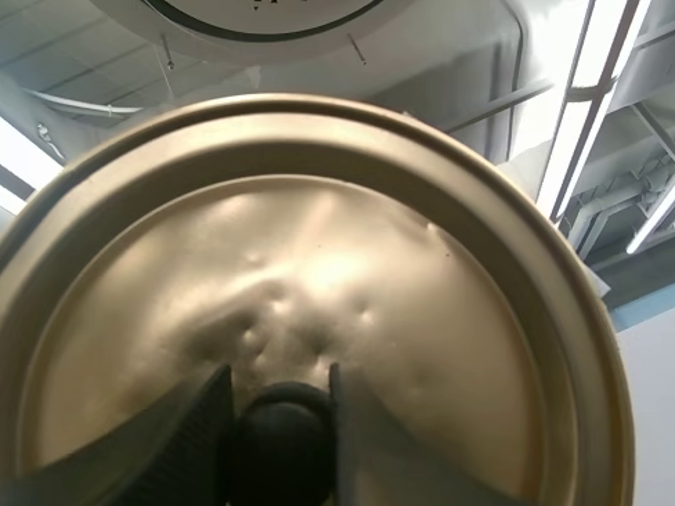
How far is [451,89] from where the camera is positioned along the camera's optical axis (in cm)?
197.0

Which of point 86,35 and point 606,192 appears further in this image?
point 606,192

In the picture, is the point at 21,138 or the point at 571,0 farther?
the point at 571,0

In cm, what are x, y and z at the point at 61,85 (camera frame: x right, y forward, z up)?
(-93.1, 180.0, 56.8)

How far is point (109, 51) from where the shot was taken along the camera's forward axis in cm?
176.4

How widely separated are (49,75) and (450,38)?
4.425 feet

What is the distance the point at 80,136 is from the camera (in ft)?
6.17

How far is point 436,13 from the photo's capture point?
5.861ft

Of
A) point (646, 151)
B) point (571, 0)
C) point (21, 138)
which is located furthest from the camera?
point (646, 151)

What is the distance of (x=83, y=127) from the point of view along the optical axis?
1910mm

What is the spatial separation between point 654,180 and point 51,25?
10.773 feet

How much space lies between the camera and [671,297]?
12.141ft

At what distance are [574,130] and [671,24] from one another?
0.53m

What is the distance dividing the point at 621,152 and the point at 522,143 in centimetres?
96.0

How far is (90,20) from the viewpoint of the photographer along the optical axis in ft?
5.43

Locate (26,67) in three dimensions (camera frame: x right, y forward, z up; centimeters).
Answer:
(-99.7, 171.0, 59.8)

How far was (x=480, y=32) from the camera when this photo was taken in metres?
1.83

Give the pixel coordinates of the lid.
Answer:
(302, 284)
